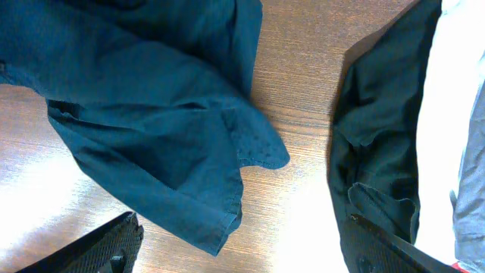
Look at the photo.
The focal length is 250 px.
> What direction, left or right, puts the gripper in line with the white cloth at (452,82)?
right
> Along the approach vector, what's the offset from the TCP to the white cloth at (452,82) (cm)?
18.1 cm
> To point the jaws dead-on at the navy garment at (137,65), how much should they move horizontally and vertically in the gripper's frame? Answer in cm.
left by 10.8 cm, up by 3.2 cm
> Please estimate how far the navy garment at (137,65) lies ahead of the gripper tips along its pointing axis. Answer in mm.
190 mm
